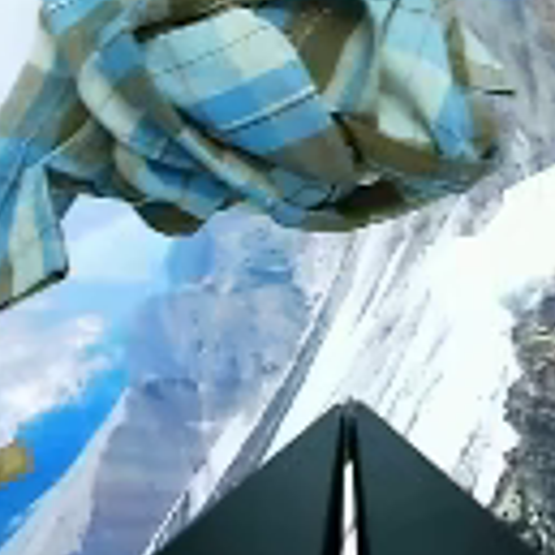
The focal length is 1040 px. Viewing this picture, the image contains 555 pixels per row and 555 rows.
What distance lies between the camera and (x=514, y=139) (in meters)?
0.672

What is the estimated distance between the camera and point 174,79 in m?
0.602

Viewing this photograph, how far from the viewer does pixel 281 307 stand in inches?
26.66

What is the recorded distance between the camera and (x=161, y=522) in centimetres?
65.0

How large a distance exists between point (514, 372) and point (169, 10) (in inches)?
11.72

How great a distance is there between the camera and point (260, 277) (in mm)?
689

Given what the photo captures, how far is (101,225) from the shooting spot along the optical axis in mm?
733

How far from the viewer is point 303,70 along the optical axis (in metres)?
0.590

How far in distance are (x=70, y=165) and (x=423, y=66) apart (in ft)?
0.792

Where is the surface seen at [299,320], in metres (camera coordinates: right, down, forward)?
(0.014, 0.028, 0.671)

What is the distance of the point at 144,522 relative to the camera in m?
0.652

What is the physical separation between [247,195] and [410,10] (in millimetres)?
149

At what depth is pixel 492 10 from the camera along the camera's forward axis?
708 mm

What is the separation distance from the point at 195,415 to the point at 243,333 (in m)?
0.061

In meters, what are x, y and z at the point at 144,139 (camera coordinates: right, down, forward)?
(-0.080, -0.083, 0.629)

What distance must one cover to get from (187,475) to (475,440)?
0.183 metres

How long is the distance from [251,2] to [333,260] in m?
0.173

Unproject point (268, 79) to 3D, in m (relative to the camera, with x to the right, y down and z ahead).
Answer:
(-0.005, -0.113, 0.590)
